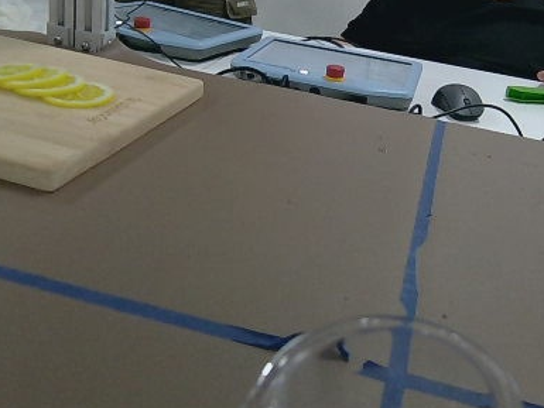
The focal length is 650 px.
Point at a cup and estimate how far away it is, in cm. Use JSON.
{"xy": [377, 391], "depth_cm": 28.5}
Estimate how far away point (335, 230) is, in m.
0.436
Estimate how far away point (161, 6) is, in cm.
133.0
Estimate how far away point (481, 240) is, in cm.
45.2
